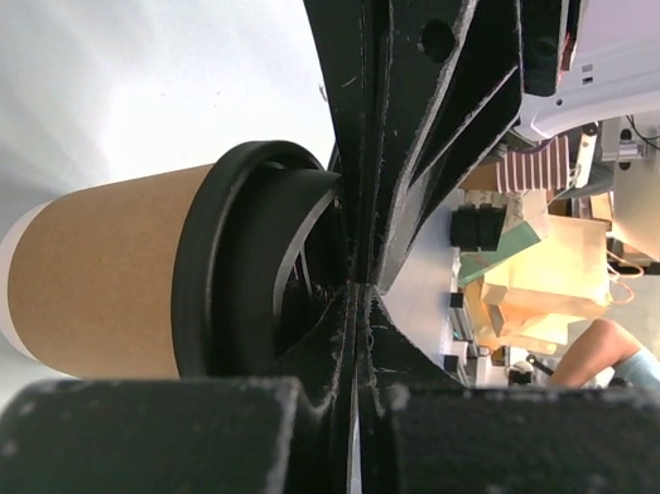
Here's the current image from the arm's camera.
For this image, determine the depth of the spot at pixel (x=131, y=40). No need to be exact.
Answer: Around 21 cm
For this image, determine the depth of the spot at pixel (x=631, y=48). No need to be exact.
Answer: Around 36 cm
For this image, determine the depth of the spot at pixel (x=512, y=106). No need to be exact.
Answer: Around 16 cm
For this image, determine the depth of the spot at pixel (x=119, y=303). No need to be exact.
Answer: Around 13 cm
